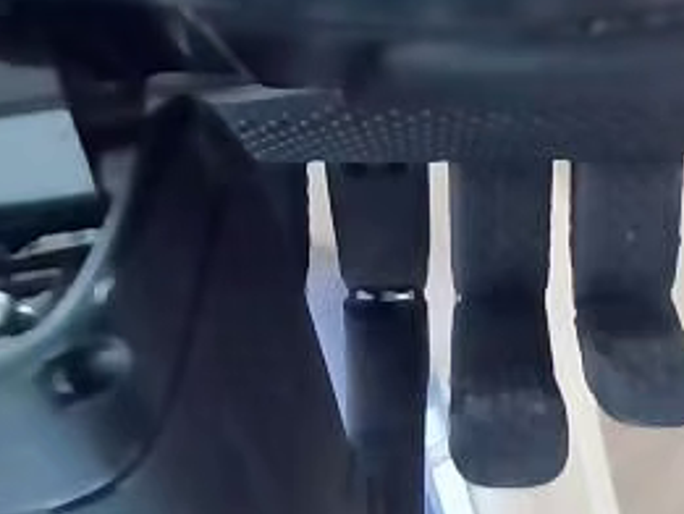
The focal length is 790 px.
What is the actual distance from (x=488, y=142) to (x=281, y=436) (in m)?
0.039

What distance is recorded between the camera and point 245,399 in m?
0.061

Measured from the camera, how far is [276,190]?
94 millimetres

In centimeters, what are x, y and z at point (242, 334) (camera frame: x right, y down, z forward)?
(-0.8, 0.6, 6.2)

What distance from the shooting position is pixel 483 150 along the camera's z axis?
0.296ft

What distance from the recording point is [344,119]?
0.075m

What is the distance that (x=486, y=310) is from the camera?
141 millimetres

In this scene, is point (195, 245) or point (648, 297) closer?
point (195, 245)

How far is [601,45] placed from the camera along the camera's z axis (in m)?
0.052

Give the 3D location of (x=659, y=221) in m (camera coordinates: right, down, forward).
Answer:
(0.054, -0.006, 0.133)

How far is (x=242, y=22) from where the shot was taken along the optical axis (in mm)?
51

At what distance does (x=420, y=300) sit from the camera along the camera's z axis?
13.7cm

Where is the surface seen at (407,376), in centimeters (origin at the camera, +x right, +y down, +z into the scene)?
(1.1, 2.0, 13.1)

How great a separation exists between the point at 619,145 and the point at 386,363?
5.8cm

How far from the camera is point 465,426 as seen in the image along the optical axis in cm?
13.3

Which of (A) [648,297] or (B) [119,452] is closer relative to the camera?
(B) [119,452]

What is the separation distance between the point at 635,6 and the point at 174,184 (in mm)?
32

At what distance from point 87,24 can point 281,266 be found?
2.6 centimetres

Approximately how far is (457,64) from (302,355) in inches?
1.20
